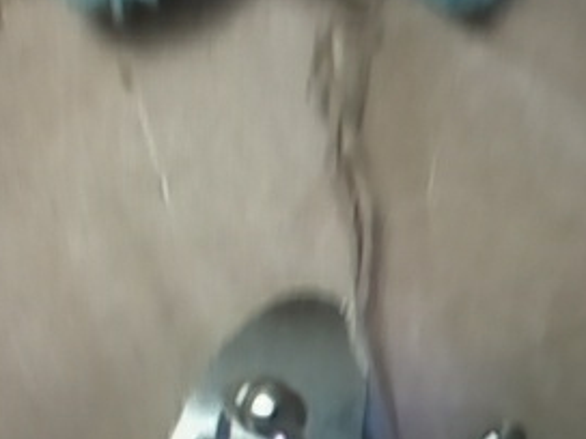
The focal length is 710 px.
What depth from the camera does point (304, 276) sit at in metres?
0.081

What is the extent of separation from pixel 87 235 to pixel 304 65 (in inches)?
1.24

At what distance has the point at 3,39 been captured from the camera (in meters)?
0.085

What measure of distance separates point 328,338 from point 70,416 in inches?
1.18

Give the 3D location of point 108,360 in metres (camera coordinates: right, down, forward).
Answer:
(-0.021, 0.015, 0.078)

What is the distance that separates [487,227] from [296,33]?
0.032 m

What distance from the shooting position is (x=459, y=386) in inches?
3.15

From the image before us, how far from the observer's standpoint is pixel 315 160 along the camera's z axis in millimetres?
84

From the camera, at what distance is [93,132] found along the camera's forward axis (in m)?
0.083

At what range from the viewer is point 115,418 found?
77 millimetres

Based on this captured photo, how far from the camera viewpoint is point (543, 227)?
84mm

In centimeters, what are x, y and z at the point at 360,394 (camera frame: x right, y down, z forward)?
(0.7, 1.9, 7.8)

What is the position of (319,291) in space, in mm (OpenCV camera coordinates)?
(3, 8, 80)

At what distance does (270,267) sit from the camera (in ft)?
0.265

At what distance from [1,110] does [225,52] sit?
2.6cm

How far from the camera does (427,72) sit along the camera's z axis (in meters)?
0.087

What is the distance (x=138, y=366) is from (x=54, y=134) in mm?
28
